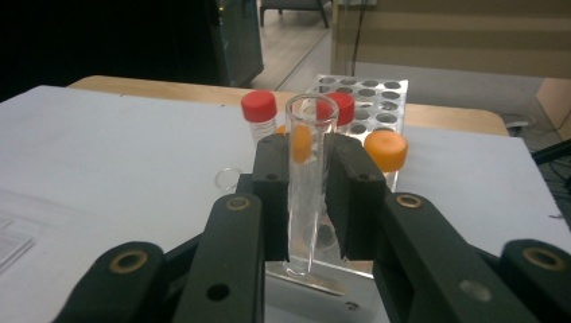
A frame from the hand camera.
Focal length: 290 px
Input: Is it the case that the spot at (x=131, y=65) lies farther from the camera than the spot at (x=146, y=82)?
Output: yes
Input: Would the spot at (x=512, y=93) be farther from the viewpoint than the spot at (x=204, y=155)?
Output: yes
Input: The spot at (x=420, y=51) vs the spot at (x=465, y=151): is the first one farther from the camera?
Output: yes
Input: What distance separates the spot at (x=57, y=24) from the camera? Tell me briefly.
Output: 107.3 centimeters or so.
